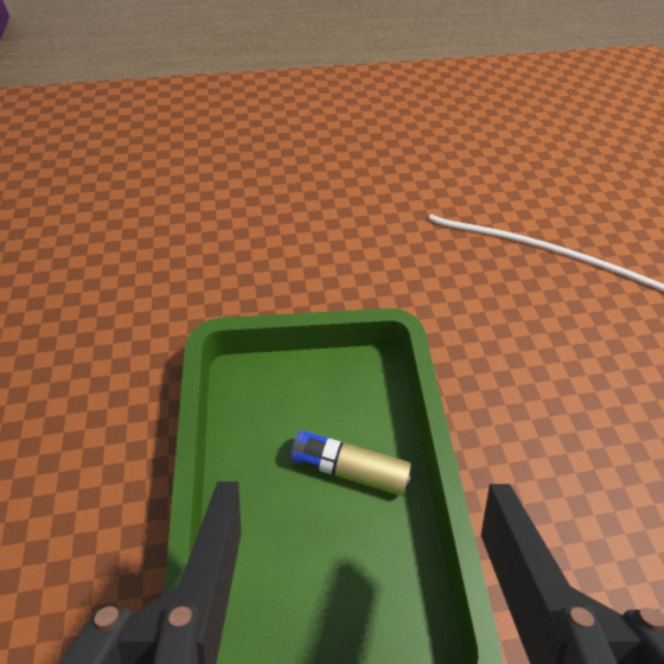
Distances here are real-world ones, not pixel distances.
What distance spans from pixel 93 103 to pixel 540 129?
1.104 ft

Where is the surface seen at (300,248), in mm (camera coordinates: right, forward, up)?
(-19, 314, 50)

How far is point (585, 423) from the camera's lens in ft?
0.825

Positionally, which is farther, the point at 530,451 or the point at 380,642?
the point at 530,451

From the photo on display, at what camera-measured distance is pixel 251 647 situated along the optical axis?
0.192 m

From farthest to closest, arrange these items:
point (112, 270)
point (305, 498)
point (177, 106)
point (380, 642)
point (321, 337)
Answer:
point (177, 106)
point (112, 270)
point (321, 337)
point (305, 498)
point (380, 642)

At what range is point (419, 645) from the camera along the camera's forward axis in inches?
7.63

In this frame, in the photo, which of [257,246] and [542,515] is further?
[257,246]

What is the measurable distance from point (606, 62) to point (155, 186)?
0.393 metres

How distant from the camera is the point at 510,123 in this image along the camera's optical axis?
0.395 m

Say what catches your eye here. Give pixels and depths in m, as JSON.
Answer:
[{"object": "battery", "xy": [351, 463], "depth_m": 0.220}, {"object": "tray", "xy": [317, 527], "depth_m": 0.218}]

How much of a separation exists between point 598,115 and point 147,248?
34.8 centimetres

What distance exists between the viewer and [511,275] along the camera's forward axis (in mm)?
306

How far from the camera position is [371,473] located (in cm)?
21.8

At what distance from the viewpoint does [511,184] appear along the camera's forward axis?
1.162 feet

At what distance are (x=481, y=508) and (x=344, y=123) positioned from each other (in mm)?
288

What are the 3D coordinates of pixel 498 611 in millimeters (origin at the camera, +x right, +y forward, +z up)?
(65, 204, -108)

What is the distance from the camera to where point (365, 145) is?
0.375 meters
